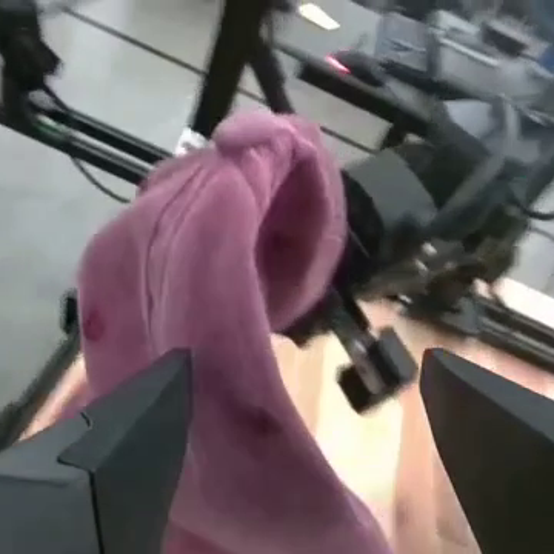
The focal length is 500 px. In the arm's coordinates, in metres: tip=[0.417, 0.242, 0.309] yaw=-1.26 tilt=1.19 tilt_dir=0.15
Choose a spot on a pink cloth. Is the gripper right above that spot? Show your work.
Pink cloth: pixel (208, 266)
Where the gripper would land: (286, 394)
Offset right in the image: about -0.025 m
Offset up in the image: about 0.018 m
Image right, in the arm's axes = (cos(yaw), sin(yaw)) = (cos(-1.26), sin(-1.26)) = (0.306, -0.952)
Image up, in the arm's axes = (-sin(yaw), cos(yaw)) = (0.952, 0.306)
Move = offset right * image right + offset up * image up = -0.025 * (0.306, -0.952) + 0.018 * (0.952, 0.306) = (0.009, 0.029) m
New position = tip + move = (0.417, 0.242) + (0.009, 0.029) = (0.426, 0.271) m
Distance to move = sqrt(0.009^2 + 0.029^2) = 0.030 m
Lined up (within 0.02 m)? 0.030 >= 0.02, so no
